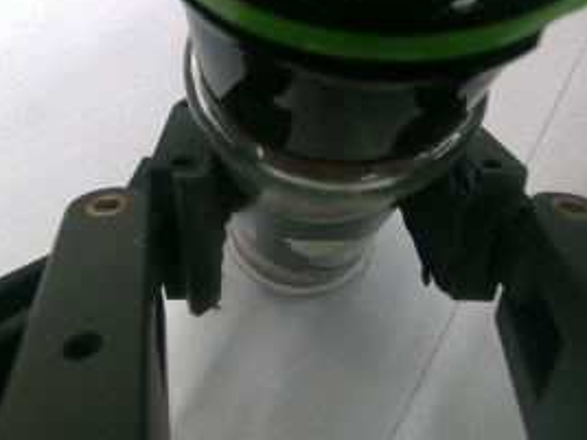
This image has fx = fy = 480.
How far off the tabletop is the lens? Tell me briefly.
It's 13.1 cm up.

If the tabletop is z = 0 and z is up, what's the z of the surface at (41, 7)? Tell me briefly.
Its height is 0.0 cm.

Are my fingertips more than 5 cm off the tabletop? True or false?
false

